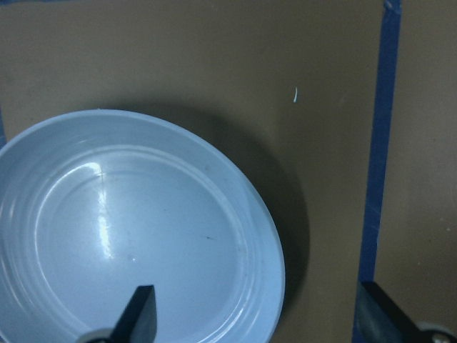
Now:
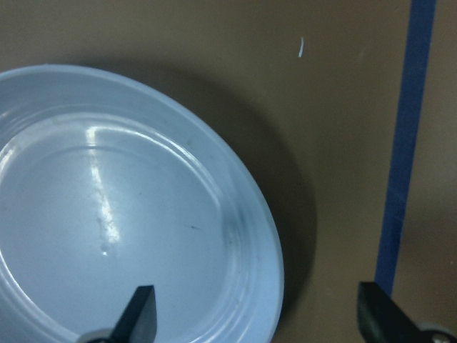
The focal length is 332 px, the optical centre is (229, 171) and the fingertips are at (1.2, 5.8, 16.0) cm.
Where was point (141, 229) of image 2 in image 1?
[163, 239]
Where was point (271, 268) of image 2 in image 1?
[274, 270]
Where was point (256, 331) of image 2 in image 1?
[261, 325]
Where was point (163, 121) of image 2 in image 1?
[186, 151]
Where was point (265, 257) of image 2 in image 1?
[269, 261]
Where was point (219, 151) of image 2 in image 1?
[232, 175]
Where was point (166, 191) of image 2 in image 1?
[186, 208]
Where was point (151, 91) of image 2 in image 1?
[177, 127]
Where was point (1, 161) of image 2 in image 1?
[47, 185]
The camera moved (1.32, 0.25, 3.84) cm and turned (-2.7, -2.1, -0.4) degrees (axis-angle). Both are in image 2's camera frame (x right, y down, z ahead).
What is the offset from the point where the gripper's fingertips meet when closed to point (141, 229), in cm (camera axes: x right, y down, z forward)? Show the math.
In image 1: (163, 239)
Lens distortion: small
Without the rotation = (163, 239) rotated by (2.7, 2.1, 0.4) degrees = (176, 222)
Parallax in x = 176 - 141 = 35 px
Pixels from centre = 176 - 229 = -53 px
Depth = (focal length * move right - pixels from centre * move ahead) / parallax = (332 * 1.32 - (-53) * 3.84) / 35 = (438.24 - (-203.52)) / 35 = 641.76 / 35 = 18.3 cm
Right of the camera = (x - centre x) * depth / focal length = (141 - 229) * 18.3 / 332 = -4.9 cm
Down from the camera = (y - centre y) * depth / focal length = (229 - 171) * 18.3 / 332 = 3.2 cm
From the fingertips = (right, down, depth) - fingertips = (-4.9, 3.2, 18.3) - (1.2, 5.8, 16.0) = (-6.1, -2.6, 2.3) cm
If I closed now, would that point be between the fingertips? no
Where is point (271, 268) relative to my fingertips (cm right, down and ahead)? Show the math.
In image 1: (274, 270)
Lens distortion: small
Without the rotation = (274, 270) rotated by (2.7, 2.1, 0.4) degrees = (285, 254)
Parallax in x = 285 - 271 = 14 px
Pixels from centre = 285 - 229 = 56 px
Depth = (focal length * move right - pixels from centre * move ahead) / parallax = (332 * 1.32 - 56 * 3.84) / 14 = (438.24 - 215.04) / 14 = 223.2 / 14 = 15.9 cm
Right of the camera = (x - centre x) * depth / focal length = (271 - 229) * 15.9 / 332 = 2.0 cm
Down from the camera = (y - centre y) * depth / focal length = (268 - 171) * 15.9 / 332 = 4.6 cm
From the fingertips = (right, down, depth) - fingertips = (2.0, 4.6, 15.9) - (1.2, 5.8, 16.0) = (0.8, -1.2, -0.1) cm
If I closed now, would that point be between the fingertips? maybe
